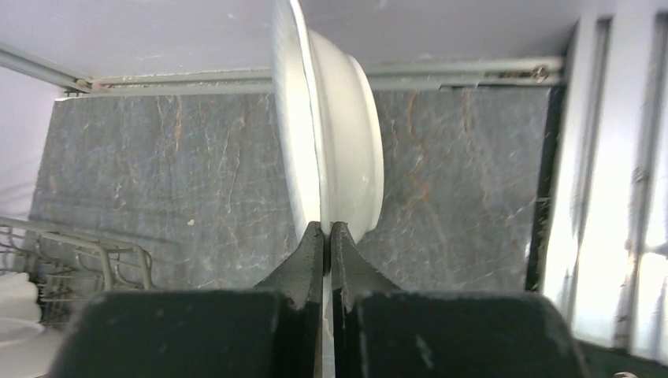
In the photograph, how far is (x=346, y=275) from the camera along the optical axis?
8.8 centimetres

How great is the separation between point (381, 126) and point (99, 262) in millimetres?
410

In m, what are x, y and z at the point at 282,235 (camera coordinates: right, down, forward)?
(-0.047, 0.043, 0.322)

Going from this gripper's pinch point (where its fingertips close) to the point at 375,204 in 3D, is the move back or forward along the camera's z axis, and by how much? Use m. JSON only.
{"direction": "forward", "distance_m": 0.031}

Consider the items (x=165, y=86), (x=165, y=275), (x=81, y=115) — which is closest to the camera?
(x=165, y=275)

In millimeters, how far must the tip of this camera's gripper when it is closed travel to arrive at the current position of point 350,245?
37

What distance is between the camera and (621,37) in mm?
221

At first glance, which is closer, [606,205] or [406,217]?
[606,205]

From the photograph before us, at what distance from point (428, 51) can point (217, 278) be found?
294 mm

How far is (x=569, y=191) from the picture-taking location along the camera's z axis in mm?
223

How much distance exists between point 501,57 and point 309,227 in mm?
221

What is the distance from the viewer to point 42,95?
1.875 feet

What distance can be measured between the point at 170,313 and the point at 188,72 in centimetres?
47.7

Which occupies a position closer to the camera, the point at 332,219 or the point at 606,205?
the point at 332,219

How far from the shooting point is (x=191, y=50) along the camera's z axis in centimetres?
39.8

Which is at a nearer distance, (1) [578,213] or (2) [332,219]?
(2) [332,219]

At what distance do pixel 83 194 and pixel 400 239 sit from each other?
1.525 ft

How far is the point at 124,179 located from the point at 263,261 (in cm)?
25.3

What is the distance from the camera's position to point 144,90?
465 mm

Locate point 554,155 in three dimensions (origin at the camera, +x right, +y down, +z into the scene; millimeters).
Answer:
(153, -24, 233)

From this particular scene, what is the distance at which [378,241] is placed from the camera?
0.28 meters

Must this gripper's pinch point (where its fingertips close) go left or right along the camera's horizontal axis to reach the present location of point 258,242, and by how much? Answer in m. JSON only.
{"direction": "left", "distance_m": 0.071}

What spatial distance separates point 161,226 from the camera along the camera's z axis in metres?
0.40

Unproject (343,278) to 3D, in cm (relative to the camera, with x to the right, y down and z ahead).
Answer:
(0.3, 2.2, 8.5)

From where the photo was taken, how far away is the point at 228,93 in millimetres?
380

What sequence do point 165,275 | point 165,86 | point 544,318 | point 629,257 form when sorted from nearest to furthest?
point 544,318, point 629,257, point 165,275, point 165,86

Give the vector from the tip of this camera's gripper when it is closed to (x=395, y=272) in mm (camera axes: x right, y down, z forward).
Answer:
(52, 49, 119)
